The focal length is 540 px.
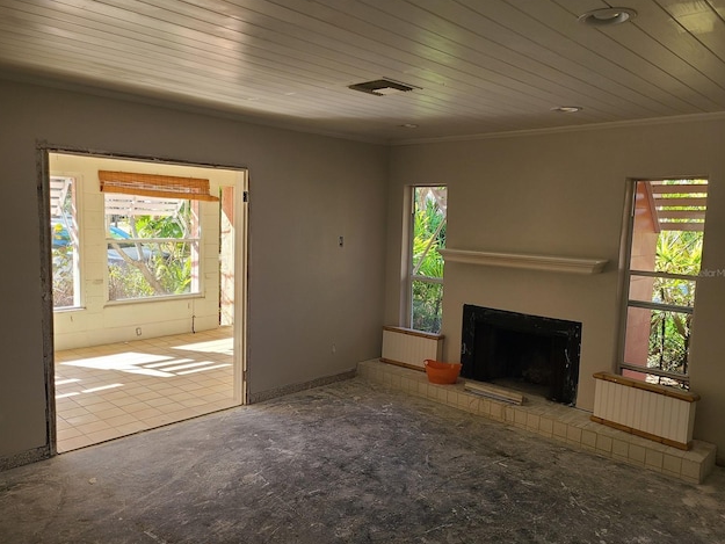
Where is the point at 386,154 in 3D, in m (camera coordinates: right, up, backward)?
(0.25, 1.22, -5.65)

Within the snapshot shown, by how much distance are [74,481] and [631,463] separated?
3.63 metres

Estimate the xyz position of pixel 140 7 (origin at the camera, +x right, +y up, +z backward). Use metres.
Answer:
(-0.82, 0.98, -2.02)

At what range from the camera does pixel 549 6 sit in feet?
6.16

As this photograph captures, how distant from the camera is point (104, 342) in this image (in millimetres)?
6838

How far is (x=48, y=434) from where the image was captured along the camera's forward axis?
357 cm

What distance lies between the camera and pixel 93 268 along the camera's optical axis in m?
6.73

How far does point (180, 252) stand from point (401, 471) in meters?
5.29

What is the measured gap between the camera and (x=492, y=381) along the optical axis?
5077 millimetres

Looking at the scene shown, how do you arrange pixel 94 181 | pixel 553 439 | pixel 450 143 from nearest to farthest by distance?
1. pixel 553 439
2. pixel 450 143
3. pixel 94 181

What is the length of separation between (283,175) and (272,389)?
1.89 metres

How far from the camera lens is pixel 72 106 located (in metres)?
3.49

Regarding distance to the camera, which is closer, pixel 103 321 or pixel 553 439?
pixel 553 439

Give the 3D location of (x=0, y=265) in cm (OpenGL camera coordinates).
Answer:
(-219, 4, -329)

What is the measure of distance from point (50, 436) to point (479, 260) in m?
3.52

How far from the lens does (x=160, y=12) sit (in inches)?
81.0

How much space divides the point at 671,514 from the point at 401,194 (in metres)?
3.58

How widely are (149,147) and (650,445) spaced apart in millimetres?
4052

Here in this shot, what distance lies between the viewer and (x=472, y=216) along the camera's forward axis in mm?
5044

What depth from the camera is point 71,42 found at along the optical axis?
2.52 metres

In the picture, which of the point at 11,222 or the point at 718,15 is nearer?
the point at 718,15

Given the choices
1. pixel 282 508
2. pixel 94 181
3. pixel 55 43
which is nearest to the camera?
pixel 55 43
